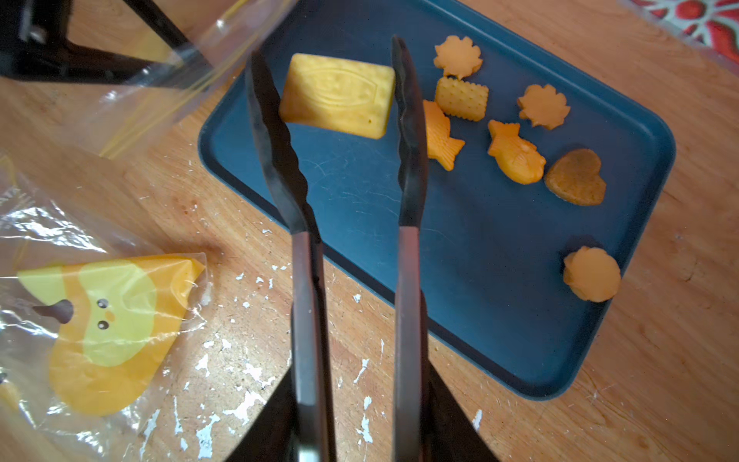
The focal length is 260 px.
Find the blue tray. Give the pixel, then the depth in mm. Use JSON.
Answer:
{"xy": [479, 320], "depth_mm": 225}

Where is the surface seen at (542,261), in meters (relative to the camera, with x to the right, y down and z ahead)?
(0.163, 0.030, 0.232)

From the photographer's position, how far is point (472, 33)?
0.268 m

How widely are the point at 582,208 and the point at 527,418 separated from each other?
0.586 ft

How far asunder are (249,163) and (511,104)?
0.263m

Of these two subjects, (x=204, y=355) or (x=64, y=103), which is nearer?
(x=204, y=355)

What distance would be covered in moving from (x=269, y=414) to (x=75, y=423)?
0.905 feet

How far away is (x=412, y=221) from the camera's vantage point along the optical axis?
84 millimetres

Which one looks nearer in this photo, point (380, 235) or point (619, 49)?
point (380, 235)

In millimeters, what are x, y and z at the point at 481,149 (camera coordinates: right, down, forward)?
(115, -68, 249)

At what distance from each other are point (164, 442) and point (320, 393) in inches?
9.78

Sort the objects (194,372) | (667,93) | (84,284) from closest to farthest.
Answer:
(84,284), (194,372), (667,93)

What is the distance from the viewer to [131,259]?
0.678 feet

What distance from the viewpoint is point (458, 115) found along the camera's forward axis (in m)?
0.252

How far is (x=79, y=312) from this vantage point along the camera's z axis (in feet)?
0.648

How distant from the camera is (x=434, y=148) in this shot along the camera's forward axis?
0.235 metres

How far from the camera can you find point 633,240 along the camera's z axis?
0.743 ft

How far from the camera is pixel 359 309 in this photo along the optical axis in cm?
23.2

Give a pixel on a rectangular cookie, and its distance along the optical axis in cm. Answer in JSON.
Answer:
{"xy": [337, 96], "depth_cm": 11.5}
